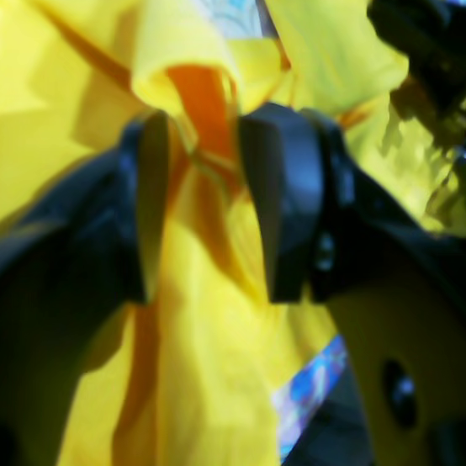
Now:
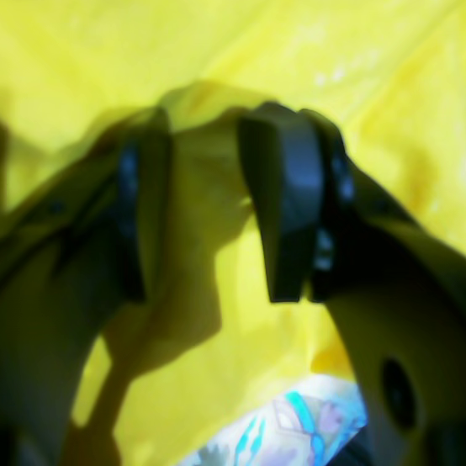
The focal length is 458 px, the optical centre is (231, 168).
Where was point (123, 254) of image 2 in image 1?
on the gripper
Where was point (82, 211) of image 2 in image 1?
on the gripper
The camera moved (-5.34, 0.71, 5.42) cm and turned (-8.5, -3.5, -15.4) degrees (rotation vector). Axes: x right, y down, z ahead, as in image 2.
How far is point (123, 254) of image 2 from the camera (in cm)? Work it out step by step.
Same point in image 1: it moves with the camera, so can't triangulate
Depth by eye ≈ 8.9 cm
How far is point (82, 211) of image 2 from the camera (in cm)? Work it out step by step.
Same point in image 1: it moves with the camera, so can't triangulate
Depth by eye ≈ 8.2 cm
